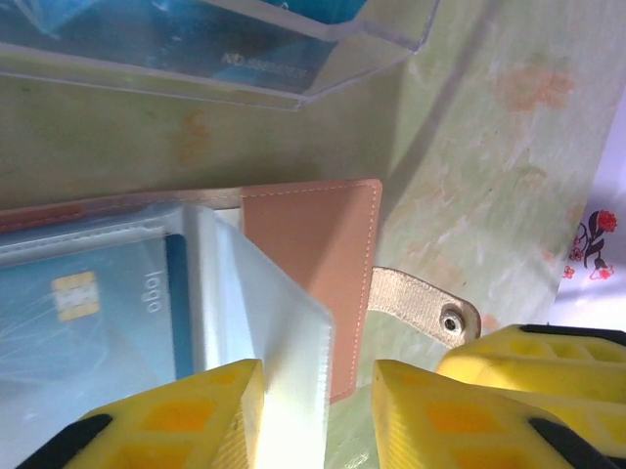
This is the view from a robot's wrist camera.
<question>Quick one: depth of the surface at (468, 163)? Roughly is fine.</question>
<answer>23cm.</answer>
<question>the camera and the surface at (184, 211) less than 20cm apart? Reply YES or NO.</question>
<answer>YES.</answer>
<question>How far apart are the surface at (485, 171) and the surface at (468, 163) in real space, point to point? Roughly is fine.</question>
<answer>3cm.</answer>
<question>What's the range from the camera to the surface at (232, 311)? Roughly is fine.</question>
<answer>11cm.</answer>
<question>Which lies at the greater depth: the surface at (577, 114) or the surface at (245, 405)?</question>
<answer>The surface at (577, 114).</answer>
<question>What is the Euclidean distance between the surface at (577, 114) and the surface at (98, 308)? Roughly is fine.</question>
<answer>43cm.</answer>
